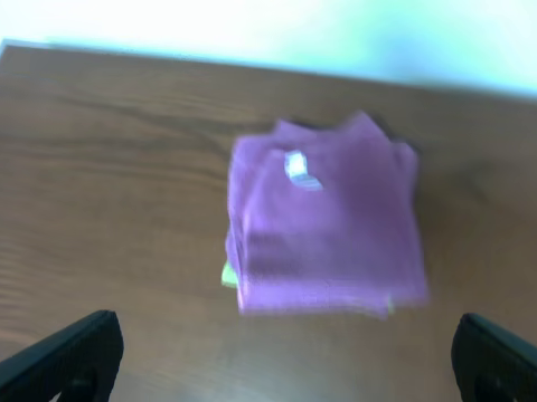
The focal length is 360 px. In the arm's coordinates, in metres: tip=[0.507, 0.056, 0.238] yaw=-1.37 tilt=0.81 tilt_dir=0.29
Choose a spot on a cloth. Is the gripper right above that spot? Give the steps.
Cloth: at (323, 252)
Where the gripper would land: (306, 332)
Offset right in the picture ≈ 0.016 m
Offset up in the picture ≈ 0.059 m
Picture right, in the arm's axes = (cos(yaw), sin(yaw)) = (cos(-1.37), sin(-1.37)) = (0.199, -0.980)
Picture up, in the arm's axes = (-sin(yaw), cos(yaw)) = (0.980, 0.199)
Move = offset right × picture right + offset up × picture up = 0.016 × (0.199, -0.980) + 0.059 × (0.980, 0.199) = (0.061, -0.004) m
New position = tip + move = (0.507, 0.056) + (0.061, -0.004) = (0.568, 0.052) m
Length of the move = √(0.061² + (-0.004)²) = 0.061 m
Lined up (within 0.02 m)? 0.061 ≥ 0.02, so no
